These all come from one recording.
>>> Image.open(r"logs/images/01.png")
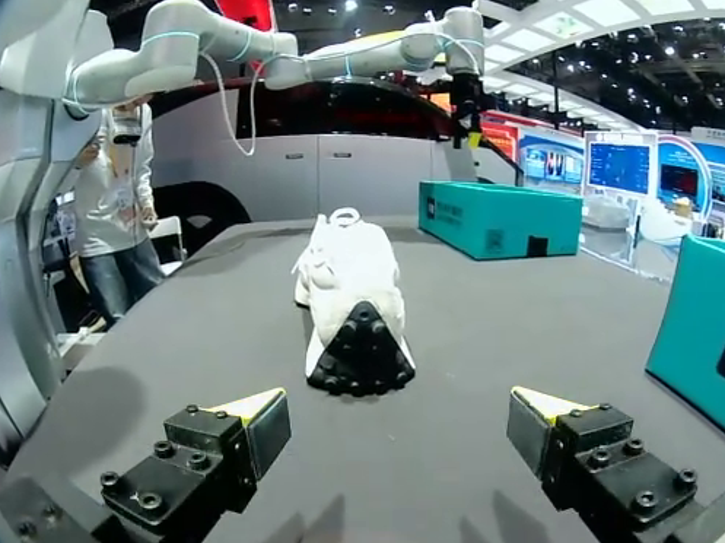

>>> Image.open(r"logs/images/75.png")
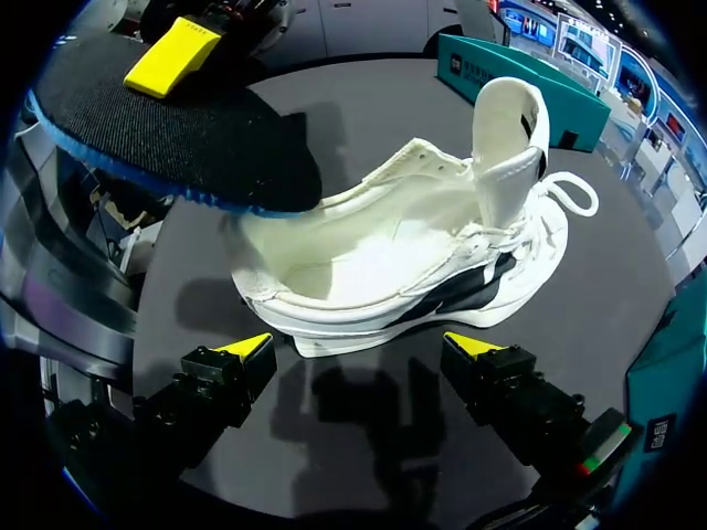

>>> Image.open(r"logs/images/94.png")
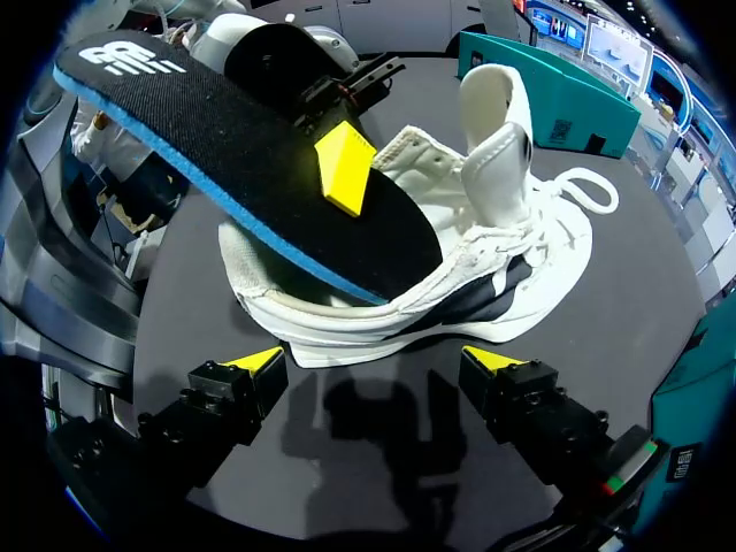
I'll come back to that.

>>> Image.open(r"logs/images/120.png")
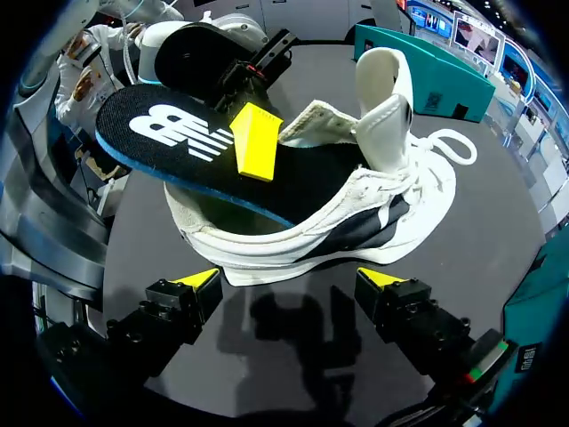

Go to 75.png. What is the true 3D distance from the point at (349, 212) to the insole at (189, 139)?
roughly 109 mm

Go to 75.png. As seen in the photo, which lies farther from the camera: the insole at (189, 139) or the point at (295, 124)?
the point at (295, 124)

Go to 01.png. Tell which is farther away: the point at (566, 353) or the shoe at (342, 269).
the point at (566, 353)

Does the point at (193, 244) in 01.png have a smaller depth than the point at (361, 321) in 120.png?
no

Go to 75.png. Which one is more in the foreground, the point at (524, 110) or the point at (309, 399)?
the point at (524, 110)

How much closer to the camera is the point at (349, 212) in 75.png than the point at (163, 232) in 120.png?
64 mm

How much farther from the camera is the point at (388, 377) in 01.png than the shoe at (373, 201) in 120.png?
127 mm

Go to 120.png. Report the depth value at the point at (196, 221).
roughly 101 mm

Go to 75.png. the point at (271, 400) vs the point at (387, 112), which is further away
the point at (387, 112)

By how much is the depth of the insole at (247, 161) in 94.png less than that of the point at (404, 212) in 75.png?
94 mm

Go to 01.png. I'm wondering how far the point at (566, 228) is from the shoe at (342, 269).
roughly 605 mm

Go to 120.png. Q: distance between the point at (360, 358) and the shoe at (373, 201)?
roughly 151 mm

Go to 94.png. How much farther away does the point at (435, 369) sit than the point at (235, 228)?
roughly 75 mm

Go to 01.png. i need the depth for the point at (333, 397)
roughly 230 mm

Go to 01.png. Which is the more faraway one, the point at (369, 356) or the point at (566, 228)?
the point at (566, 228)

